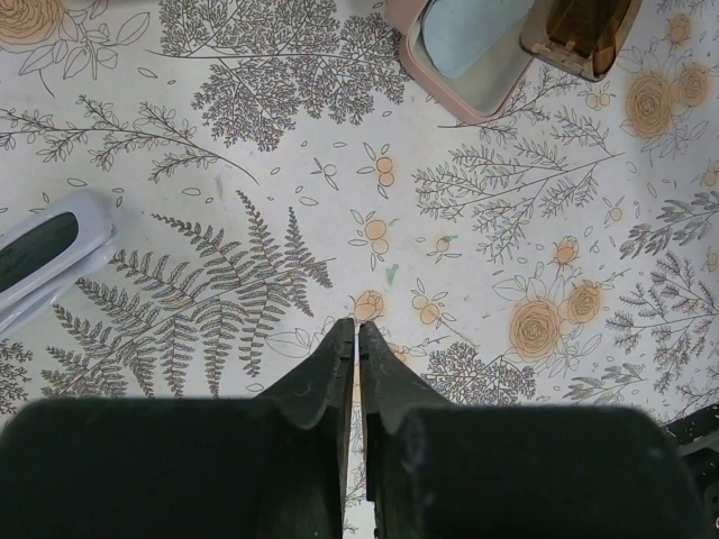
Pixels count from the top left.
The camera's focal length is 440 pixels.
Input: Of the surface at (58, 184) and the surface at (434, 257), which is a longer way from the camera?
Output: surface at (434, 257)
Input: Tell me how far it is between the surface at (429, 46) and the surface at (558, 376). Report lengths in cm.
Output: 22.7
Input: please estimate depth for the surface at (554, 171)
Report lengths in cm.
Output: 28.0
Input: I need to know if the surface at (558, 376) is closer than 10cm to the camera. Return a boolean.
Output: false
Input: The surface at (342, 292) is how far from the camera? Report lengths in cm.
Output: 24.8
Input: At what distance from the camera does the surface at (429, 46) appear? Report lengths in cm.
Output: 24.8
